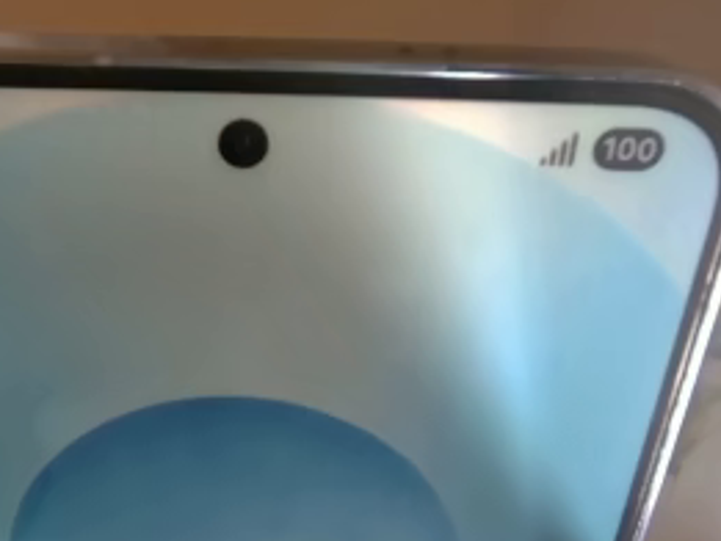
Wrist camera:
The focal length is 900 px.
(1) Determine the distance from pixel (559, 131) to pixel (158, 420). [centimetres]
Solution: 3.9 centimetres
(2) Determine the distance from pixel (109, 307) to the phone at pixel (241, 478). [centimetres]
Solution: 2.0 centimetres
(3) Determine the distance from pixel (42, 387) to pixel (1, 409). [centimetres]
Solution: 0.4 centimetres
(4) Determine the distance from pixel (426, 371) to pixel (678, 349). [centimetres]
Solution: 2.0 centimetres
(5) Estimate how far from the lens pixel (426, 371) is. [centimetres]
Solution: 7.5 centimetres
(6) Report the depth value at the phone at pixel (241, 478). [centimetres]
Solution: 7.7 centimetres
